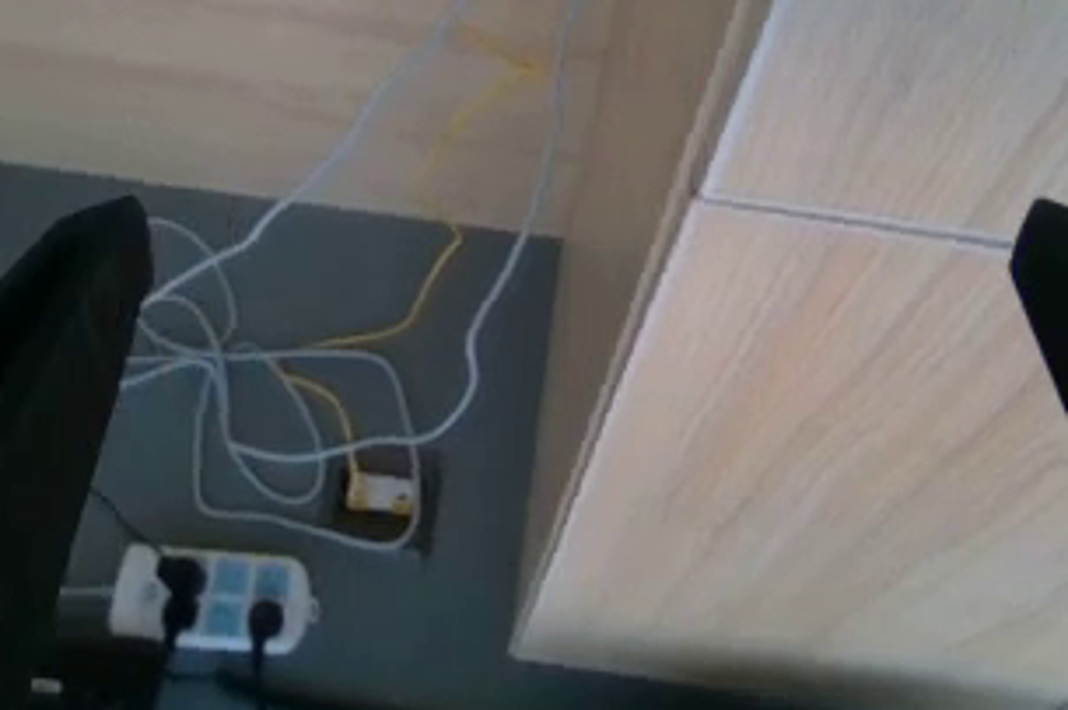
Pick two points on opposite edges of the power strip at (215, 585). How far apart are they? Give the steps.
Real size ≈ 8.1 cm
Edge pixels: (210, 648), (219, 550)
Apparent size = √((219 - 210)² + (648 - 550)²) = 98 px
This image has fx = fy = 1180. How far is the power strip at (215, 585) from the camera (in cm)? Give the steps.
Depth = focal length · real size / apparent size = 1180 · 8.1 / 98 = 97.5 cm
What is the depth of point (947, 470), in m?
0.575
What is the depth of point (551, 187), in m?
1.148
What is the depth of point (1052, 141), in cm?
36.1
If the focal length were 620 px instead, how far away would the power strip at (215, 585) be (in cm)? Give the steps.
Depth = focal length · real size / apparent size = 620 · 8.1 / 98 = 51.2 cm
